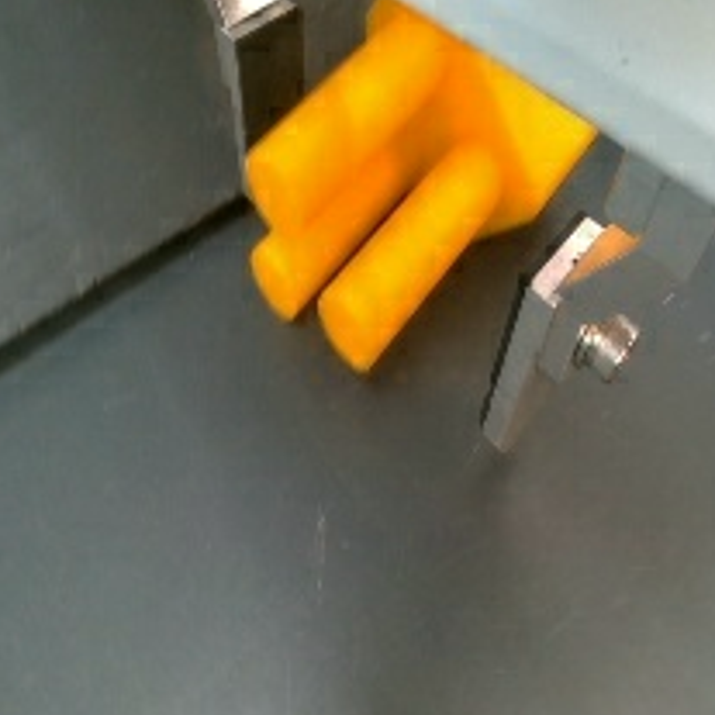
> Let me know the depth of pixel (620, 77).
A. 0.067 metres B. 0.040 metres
A
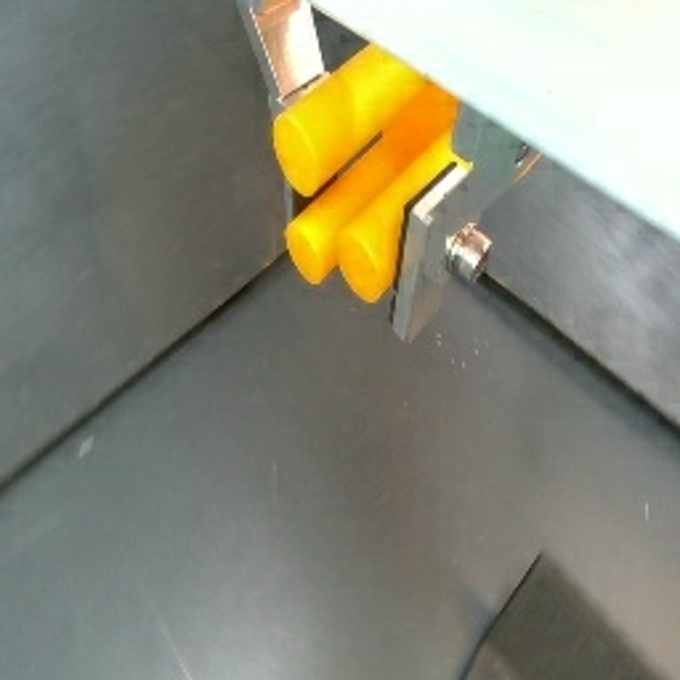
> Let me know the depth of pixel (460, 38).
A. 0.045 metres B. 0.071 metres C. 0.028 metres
B
